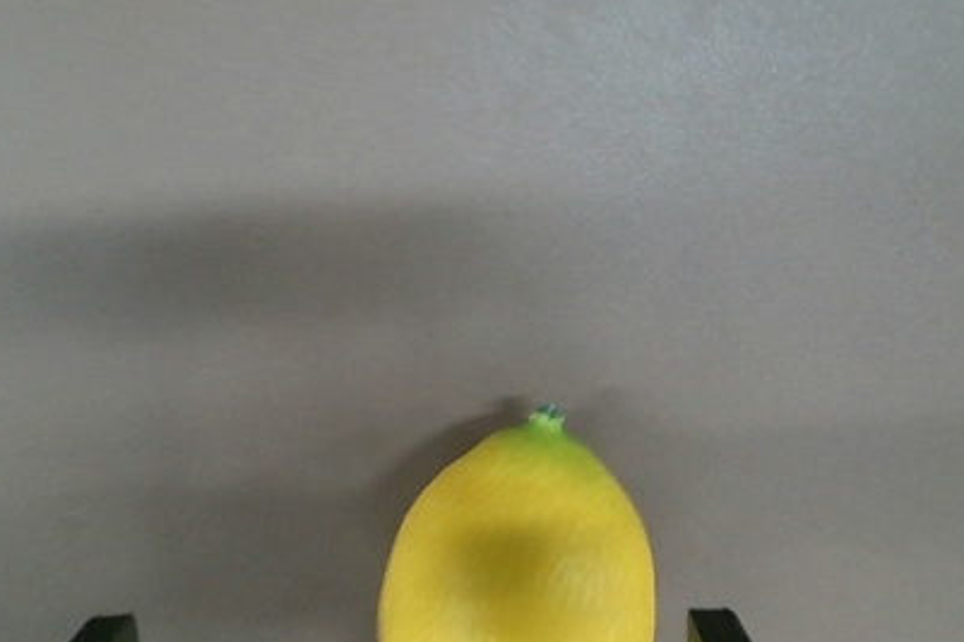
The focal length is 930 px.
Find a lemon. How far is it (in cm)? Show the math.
Pixel: (515, 595)
Edge pixels: (381, 603), (652, 603)
Size in the image = 652 - 381 = 271 px
True size ~ 6.4 cm
Distance from the camera = focal length * true size / size in the image = 930 * 6.4 / 271 = 22.0 cm
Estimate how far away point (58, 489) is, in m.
0.26
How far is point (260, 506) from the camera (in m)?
0.26
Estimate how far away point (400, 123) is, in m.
0.24
